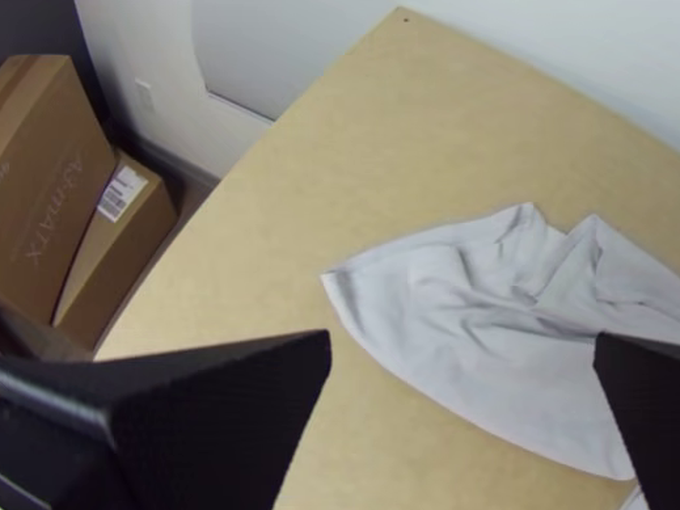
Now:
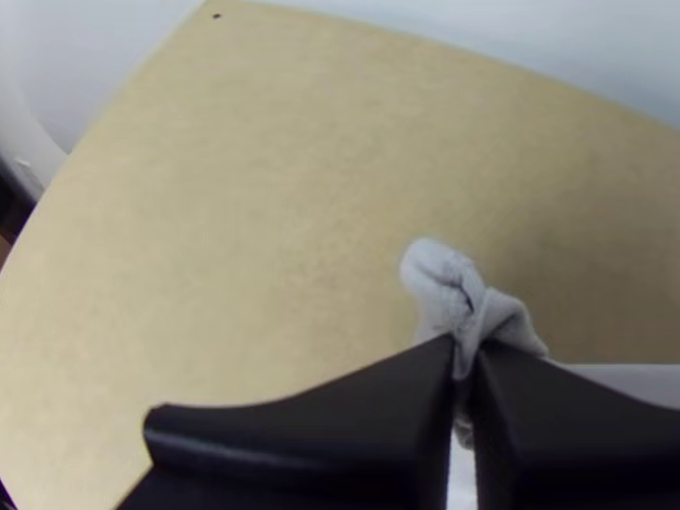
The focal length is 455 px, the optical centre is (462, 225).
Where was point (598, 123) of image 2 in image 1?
[606, 125]
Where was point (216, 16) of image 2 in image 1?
[406, 20]
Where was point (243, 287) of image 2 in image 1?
[435, 152]
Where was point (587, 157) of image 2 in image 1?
[596, 139]
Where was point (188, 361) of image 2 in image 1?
[406, 175]
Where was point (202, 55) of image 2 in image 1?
[402, 43]
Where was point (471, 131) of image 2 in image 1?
[541, 114]
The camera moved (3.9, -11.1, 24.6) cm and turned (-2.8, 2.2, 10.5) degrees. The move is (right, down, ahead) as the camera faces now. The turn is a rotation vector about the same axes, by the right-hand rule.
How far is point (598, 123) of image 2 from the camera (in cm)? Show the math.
Match in image 1: (606, 125)
Lens distortion: too large to triangulate
Depth ≈ 28.9 cm
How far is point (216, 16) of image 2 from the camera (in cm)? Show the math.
Match in image 1: (406, 20)
Lens distortion: too large to triangulate
Depth ≈ 27.1 cm
